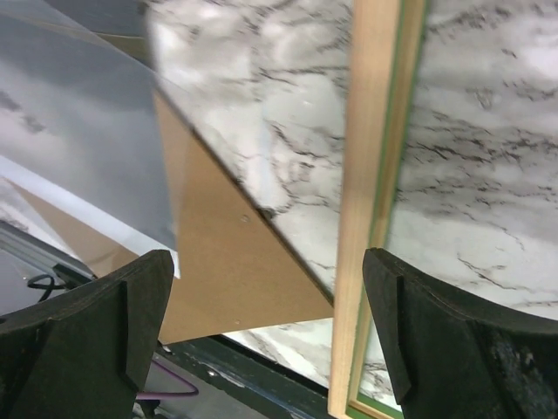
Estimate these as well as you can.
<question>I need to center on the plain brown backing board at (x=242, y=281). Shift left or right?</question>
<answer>It's left for the plain brown backing board at (x=242, y=281).</answer>
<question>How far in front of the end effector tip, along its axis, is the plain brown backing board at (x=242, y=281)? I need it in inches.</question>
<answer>Still 1.9 inches.</answer>
